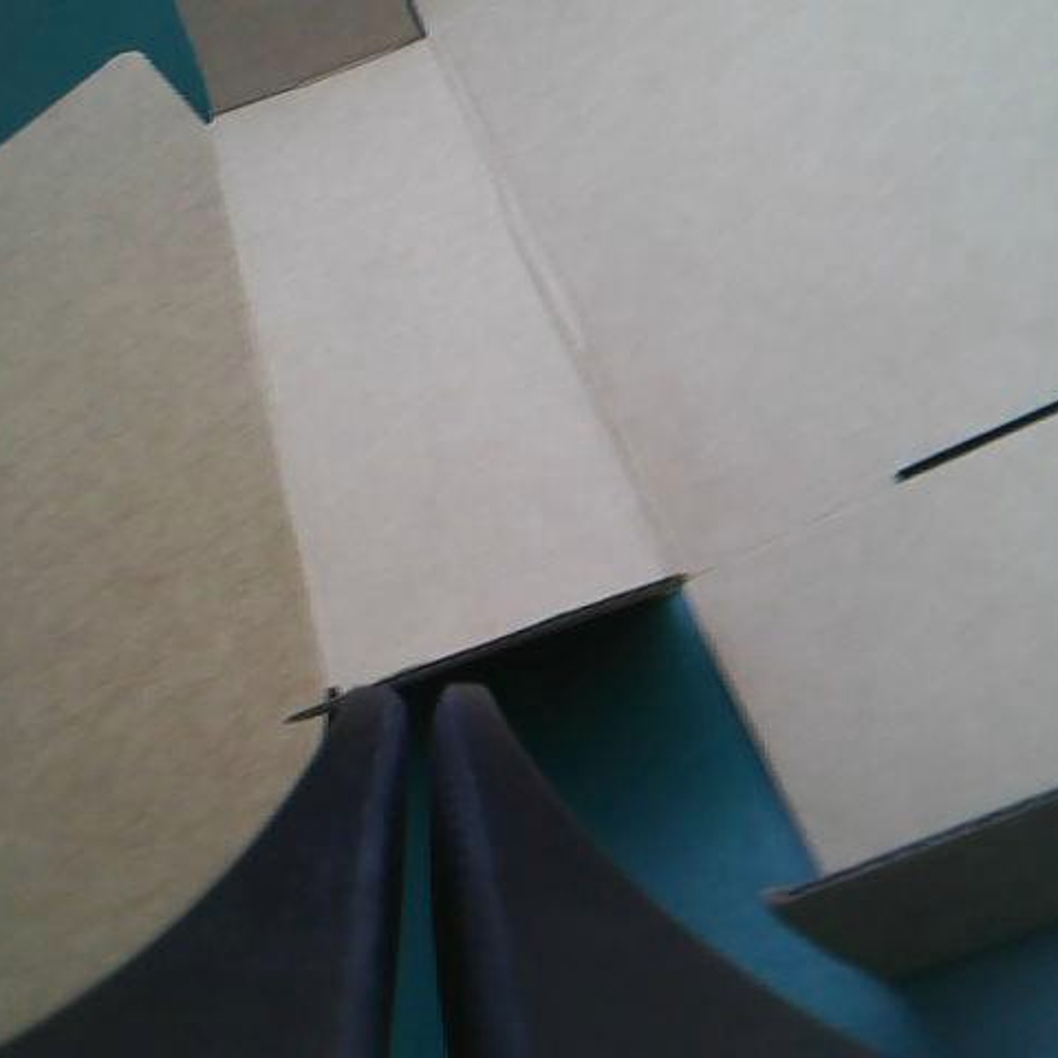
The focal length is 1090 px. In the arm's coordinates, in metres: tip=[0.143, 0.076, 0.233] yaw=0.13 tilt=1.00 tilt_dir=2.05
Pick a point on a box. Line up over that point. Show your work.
Box: pixel (402, 395)
Going straight down, the gripper lands at: (736, 957)
Offset right in the image ~ -0.080 m
Offset up in the image ~ 0.173 m
Image right, in the arm's axes = (cos(yaw), sin(yaw)) = (cos(0.13), sin(0.13)) = (0.992, 0.130)
Image up, in the arm's axes = (-sin(yaw), cos(yaw)) = (-0.130, 0.992)
Move = offset right * image right + offset up * image up = -0.080 * (0.992, 0.130) + 0.173 * (-0.130, 0.992) = (-0.102, 0.161) m
Target = tip + move = (0.143, 0.076) + (-0.102, 0.161) = (0.041, 0.237) m
Length of the move = sqrt((-0.102)**2 + 0.161**2) = 0.191 m
Lined up before the move (within 0.02 m)? 0.191 >= 0.02, so no
